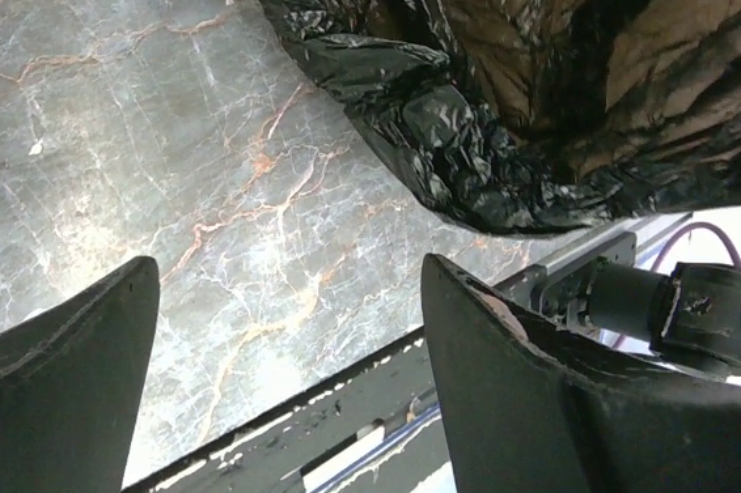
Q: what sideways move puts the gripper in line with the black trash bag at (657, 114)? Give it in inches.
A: 5 in right.
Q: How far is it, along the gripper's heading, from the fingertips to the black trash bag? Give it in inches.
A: 2 in.
